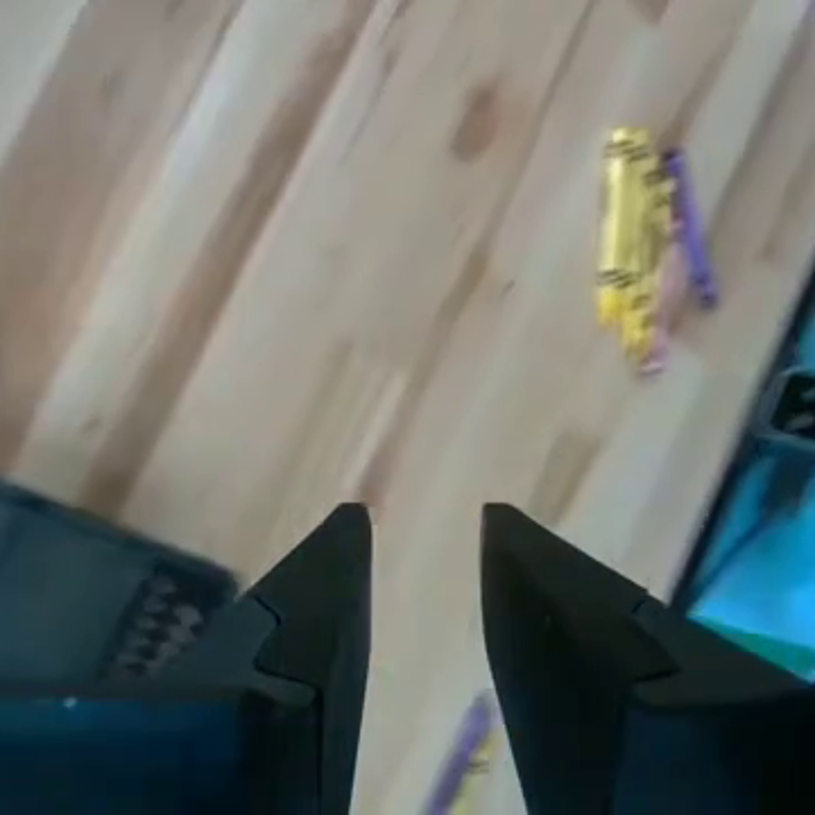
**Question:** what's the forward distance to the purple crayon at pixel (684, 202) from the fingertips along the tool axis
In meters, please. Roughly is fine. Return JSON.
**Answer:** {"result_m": 0.30}

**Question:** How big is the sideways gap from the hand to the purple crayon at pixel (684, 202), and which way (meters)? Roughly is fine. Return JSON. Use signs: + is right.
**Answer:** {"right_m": 0.16}

